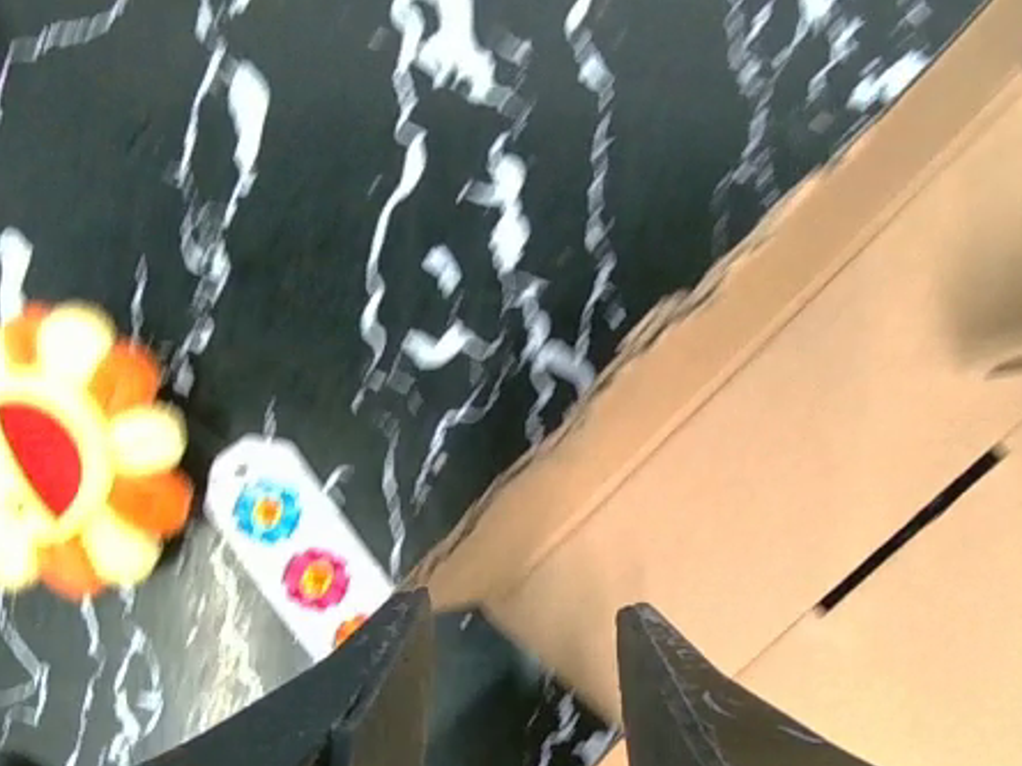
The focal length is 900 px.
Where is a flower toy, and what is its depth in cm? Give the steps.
Position in the image: (49, 452)
Edge pixels: (25, 310), (80, 597)
Size in pixels = √((80 − 25)² + (597 − 310)²) = 292 px
True size ≈ 7.0 cm
Distance = focal length × true size ÷ size in pixels = 900 × 7.0 ÷ 292 = 21.6 cm
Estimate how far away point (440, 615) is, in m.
0.24
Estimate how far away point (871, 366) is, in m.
0.22
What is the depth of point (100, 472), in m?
0.21
